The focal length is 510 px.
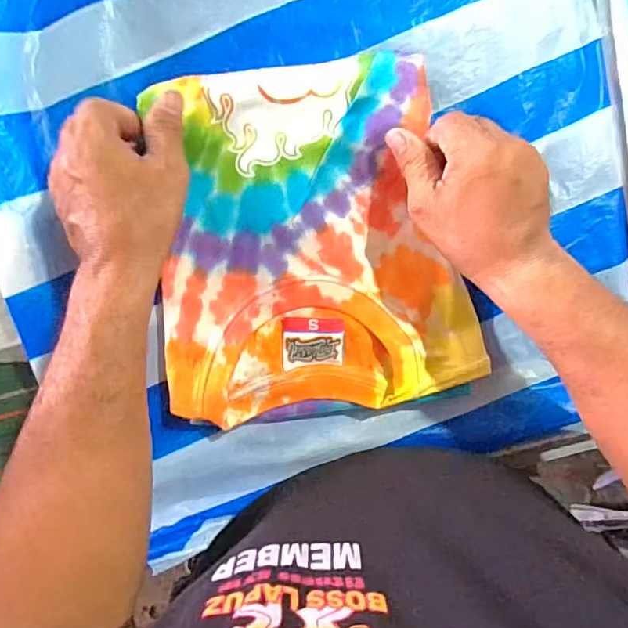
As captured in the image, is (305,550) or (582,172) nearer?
(305,550)

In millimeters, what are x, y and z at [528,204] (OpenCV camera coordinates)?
(139, -71, 329)

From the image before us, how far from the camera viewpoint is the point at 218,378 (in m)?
0.41

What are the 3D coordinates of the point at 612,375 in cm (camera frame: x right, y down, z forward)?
(18.0, 3.7, 30.7)

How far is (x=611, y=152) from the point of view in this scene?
408 mm

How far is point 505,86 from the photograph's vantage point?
0.40 m

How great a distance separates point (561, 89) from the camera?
0.41 m

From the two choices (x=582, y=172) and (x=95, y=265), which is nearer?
(x=95, y=265)

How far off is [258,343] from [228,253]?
7.7 centimetres

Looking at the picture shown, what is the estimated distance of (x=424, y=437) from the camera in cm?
41.9

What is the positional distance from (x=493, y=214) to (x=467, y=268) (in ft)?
0.13

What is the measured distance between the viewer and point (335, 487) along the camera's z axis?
13.24 inches

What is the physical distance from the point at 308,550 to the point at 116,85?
1.197ft

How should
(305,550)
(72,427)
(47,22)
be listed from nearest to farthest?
(305,550) < (72,427) < (47,22)

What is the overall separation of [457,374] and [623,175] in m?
0.21

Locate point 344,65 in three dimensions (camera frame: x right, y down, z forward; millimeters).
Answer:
(23, -187, 381)

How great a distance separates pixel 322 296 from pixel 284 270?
3.7cm

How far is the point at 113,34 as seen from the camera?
15.66 inches

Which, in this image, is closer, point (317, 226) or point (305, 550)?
point (305, 550)

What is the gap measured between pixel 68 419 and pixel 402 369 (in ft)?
0.78

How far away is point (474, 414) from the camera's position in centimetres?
42.1

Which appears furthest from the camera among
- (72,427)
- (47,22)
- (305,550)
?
(47,22)

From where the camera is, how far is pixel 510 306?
33.3 cm
